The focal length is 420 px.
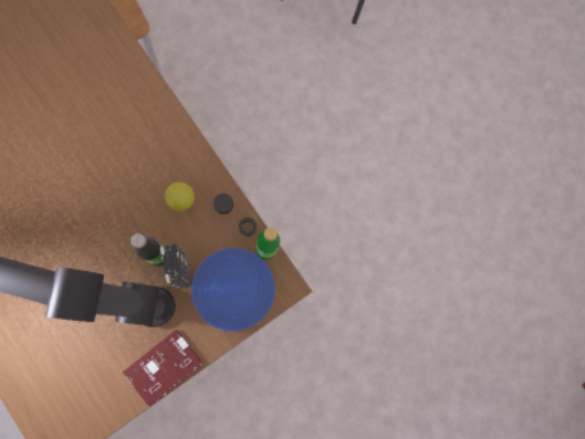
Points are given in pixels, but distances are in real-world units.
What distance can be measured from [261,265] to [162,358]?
363 mm

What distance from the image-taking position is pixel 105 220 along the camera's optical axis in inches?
46.76

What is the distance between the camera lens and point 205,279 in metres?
1.169

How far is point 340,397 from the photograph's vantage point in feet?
5.811

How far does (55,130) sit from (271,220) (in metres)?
0.940

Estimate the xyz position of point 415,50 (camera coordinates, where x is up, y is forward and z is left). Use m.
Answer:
(0.850, 2.210, -0.618)

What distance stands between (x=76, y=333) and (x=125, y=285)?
0.308m

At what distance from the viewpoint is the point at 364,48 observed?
2182 millimetres

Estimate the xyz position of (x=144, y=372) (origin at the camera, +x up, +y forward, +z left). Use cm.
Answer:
(-40.3, 108.8, 39.0)

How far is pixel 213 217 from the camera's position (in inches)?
48.13

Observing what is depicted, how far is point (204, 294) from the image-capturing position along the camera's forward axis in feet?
3.803

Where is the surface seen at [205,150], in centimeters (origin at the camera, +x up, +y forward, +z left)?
(20.2, 126.7, 25.7)

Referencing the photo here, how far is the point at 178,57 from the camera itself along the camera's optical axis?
2061 mm

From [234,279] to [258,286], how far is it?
72 mm

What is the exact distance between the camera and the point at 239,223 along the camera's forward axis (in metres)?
1.207

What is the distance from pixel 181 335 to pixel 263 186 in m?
0.957

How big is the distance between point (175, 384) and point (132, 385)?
0.355 feet

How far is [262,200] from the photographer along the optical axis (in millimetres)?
1938
